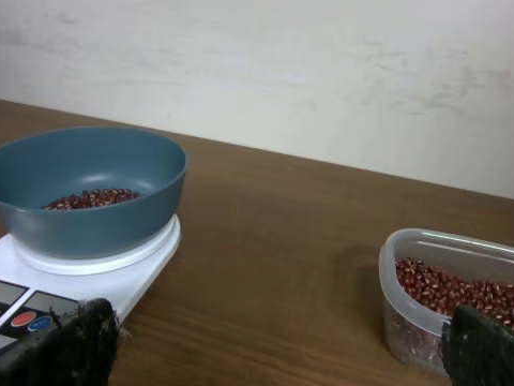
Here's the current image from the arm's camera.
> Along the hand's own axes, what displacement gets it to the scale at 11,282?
Left by 22.8 cm / down by 11.5 cm / forward by 15.5 cm.
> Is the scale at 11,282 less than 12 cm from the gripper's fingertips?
No.
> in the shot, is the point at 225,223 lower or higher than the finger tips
Higher.
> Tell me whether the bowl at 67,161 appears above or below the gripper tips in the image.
Above.
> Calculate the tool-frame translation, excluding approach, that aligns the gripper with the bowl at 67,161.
Left by 23.3 cm / down by 5.1 cm.
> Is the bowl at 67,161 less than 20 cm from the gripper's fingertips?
No.
